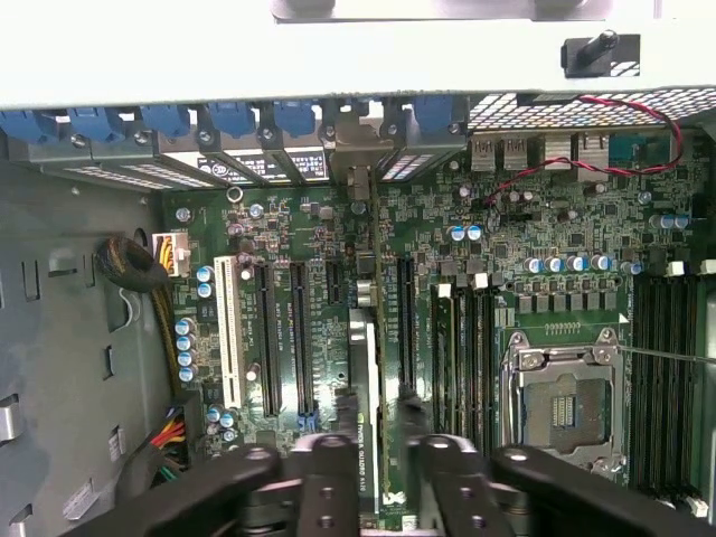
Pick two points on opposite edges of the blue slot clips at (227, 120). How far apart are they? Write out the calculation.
Actual size: about 1.2 cm
Endpoints: (213, 121), (254, 119)
Size in the image = sqrt((254 - 213)^2 + (121 - 119)^2) = 41 px
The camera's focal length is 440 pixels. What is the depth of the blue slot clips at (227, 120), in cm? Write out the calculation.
Depth = focal length * actual size / size in the image = 440 * 1.2 / 41 = 12.9 cm
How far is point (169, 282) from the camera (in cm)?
25.1
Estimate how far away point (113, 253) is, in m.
0.190
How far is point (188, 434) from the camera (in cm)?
23.9
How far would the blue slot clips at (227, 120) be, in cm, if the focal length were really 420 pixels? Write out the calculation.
Depth = focal length * actual size / size in the image = 420 * 1.2 / 41 = 12.3 cm
